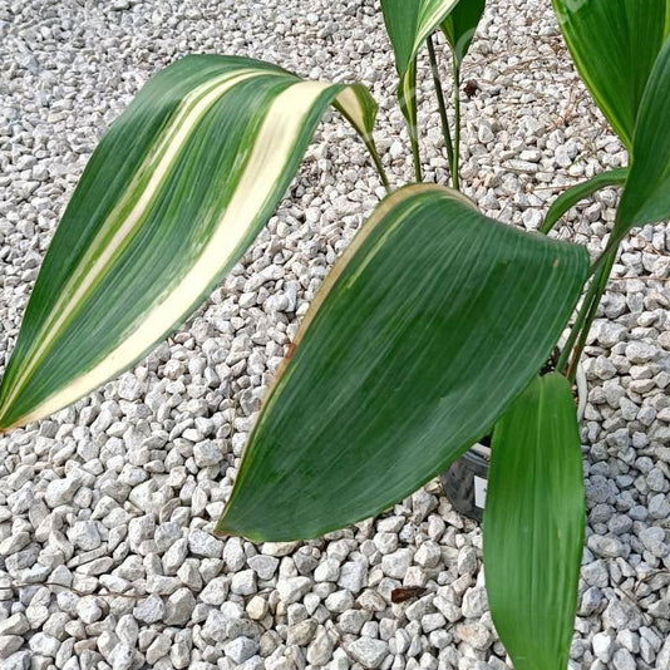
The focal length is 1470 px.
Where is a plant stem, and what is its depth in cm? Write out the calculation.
Position in the image: (441, 106)
Opposite edges: (429, 33), (457, 187)
Size in pixels = sqrt((457 - 429)^2 + (187 - 33)^2) = 157 px
Actual size: about 13.4 cm
Depth = focal length * actual size / size in pixels = 1470 * 13.4 / 157 = 125.5 cm
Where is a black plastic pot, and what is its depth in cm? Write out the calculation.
Position in the image: (468, 482)
Opposite edges: (464, 513), (474, 444)
Size in pixels = sqrt((474 - 464)^2 + (513 - 444)^2) = 70 px
Actual size: about 5.9 cm
Depth = focal length * actual size / size in pixels = 1470 * 5.9 / 70 = 123.9 cm
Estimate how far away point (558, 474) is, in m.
0.990
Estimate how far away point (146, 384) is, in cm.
143.0
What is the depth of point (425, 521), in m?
1.273
